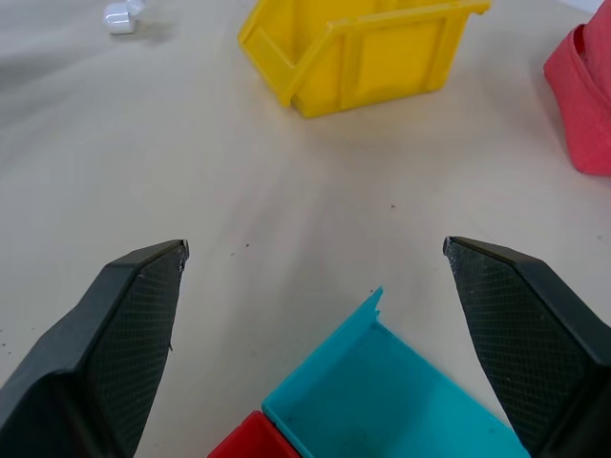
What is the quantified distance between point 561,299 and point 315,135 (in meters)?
0.241

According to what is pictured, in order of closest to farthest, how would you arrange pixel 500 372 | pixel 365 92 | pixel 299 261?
pixel 500 372, pixel 299 261, pixel 365 92

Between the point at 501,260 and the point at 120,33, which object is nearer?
the point at 501,260

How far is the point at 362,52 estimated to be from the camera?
26.8cm

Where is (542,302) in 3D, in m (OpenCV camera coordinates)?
(0.042, 0.013, 0.065)

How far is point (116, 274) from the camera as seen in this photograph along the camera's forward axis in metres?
0.071

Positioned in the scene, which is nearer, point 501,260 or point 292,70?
point 501,260

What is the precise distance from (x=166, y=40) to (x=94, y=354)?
42.3cm

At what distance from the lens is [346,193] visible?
0.248 m

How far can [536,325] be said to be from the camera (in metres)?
0.066

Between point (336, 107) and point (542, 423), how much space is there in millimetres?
272

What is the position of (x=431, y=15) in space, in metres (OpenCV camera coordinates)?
(0.094, -0.153, 0.267)

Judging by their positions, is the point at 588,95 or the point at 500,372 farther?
the point at 588,95

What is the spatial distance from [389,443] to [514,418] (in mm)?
85

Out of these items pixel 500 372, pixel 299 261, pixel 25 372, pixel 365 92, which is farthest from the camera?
pixel 365 92

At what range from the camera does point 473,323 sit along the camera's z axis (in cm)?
8.9

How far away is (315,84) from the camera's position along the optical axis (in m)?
0.276

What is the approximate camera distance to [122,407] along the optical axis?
64 millimetres

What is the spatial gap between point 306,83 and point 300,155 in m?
0.052

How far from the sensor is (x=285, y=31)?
0.339 metres

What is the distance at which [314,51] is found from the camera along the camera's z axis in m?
0.253

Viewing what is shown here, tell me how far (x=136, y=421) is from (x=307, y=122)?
26.3 centimetres

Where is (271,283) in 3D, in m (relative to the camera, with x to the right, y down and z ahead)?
(-0.015, 0.029, 0.198)
